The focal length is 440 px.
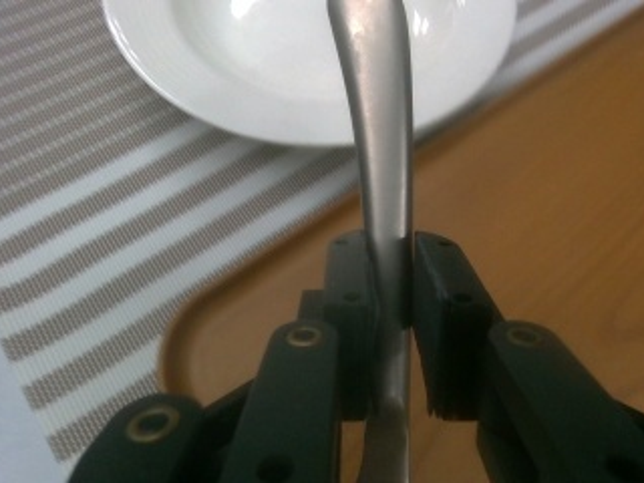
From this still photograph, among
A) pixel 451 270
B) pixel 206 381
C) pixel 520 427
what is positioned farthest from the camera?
pixel 206 381

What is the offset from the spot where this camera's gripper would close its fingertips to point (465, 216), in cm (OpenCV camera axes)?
(5.4, -2.0, 9.8)

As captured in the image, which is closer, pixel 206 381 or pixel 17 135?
pixel 206 381

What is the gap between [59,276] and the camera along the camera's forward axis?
20.0cm

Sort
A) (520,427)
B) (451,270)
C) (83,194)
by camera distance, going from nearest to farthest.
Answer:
(520,427) → (451,270) → (83,194)

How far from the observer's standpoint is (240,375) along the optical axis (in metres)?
0.183

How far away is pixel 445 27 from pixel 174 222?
6.83 inches

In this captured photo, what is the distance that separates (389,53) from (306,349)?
0.217 ft

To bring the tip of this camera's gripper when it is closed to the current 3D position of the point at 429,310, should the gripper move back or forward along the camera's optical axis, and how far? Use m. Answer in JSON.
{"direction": "back", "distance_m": 0.032}

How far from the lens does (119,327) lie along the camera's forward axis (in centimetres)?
19.3

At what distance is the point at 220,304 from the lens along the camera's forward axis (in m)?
0.191

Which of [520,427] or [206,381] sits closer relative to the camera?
[520,427]

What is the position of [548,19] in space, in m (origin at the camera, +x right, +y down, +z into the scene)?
(0.142, -0.139, 0.263)

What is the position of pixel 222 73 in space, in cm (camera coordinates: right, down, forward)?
(-4.8, -8.2, 21.7)

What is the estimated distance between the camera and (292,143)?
0.189 meters

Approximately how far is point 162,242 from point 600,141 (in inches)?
9.20

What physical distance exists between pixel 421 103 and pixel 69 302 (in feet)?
0.594

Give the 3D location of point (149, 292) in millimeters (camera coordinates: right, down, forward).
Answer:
(-76, 23, 198)

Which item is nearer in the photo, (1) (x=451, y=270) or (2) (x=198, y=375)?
(1) (x=451, y=270)

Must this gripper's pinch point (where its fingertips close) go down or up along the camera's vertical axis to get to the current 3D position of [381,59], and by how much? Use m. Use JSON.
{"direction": "up", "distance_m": 0.047}

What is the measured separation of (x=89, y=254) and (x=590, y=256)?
0.236m

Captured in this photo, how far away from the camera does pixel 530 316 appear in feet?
0.635

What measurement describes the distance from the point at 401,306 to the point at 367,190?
27 millimetres

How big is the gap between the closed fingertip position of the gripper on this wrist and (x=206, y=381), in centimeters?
10.6

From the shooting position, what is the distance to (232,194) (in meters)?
0.217

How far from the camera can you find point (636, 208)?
0.215 m

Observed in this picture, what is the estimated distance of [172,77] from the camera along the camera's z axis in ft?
0.665
